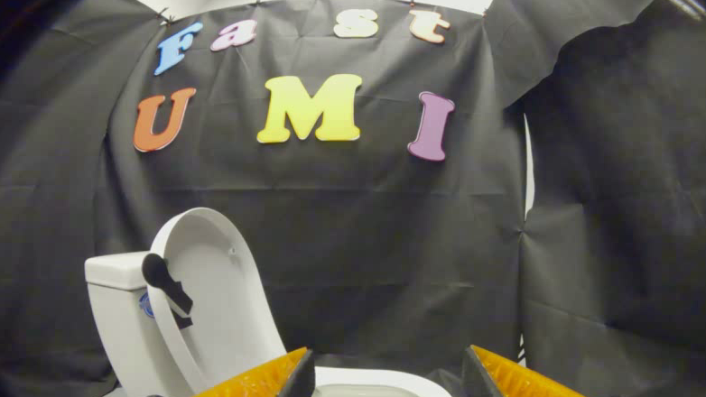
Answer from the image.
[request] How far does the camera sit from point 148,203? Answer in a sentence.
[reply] Point 148,203 sits about 108.8 centimetres away.
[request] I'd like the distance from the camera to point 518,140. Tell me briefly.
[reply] Somewhere near 94.0 centimetres.
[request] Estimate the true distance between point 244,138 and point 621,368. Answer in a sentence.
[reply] It's about 153.6 centimetres.
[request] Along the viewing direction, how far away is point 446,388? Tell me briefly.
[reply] Maybe 90.1 centimetres.
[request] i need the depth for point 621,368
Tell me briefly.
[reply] Looks like 35.1 centimetres.
